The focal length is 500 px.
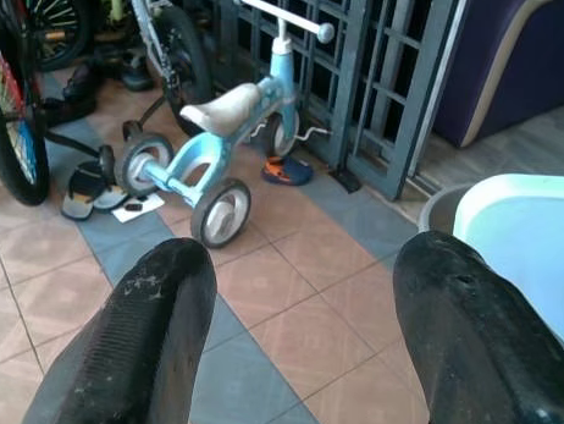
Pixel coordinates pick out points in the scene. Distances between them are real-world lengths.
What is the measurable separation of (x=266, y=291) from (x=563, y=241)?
2.577ft

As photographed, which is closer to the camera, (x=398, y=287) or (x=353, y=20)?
(x=398, y=287)

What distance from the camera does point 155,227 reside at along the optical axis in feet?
4.032

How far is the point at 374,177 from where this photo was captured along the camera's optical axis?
4.481 feet

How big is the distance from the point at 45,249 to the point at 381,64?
0.933 metres

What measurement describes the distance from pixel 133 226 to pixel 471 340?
122.5 centimetres

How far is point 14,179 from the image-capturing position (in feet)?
3.507

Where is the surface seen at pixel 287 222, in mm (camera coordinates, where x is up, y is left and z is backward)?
(-30, -15, -1267)

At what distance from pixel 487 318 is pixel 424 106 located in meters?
1.178

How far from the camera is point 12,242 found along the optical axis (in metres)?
1.163

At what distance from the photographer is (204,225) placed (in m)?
1.102

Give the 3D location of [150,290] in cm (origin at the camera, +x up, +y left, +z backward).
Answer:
(-1.2, 1.9, -7.3)

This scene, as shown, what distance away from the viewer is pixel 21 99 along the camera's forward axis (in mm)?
1208

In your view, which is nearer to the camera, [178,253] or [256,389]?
[178,253]

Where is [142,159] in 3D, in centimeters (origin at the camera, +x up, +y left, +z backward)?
(13.1, 35.2, -125.3)

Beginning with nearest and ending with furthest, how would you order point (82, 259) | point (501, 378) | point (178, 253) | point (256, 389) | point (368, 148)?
point (501, 378)
point (178, 253)
point (256, 389)
point (82, 259)
point (368, 148)

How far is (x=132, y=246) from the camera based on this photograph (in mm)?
1178

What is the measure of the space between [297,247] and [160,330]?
1.144 meters

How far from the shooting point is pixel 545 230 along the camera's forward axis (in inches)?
14.49

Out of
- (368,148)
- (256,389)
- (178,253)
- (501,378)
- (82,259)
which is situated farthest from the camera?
(368,148)

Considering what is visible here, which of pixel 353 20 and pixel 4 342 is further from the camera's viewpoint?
pixel 353 20

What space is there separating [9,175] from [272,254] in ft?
1.984

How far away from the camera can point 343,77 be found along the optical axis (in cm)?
128.4
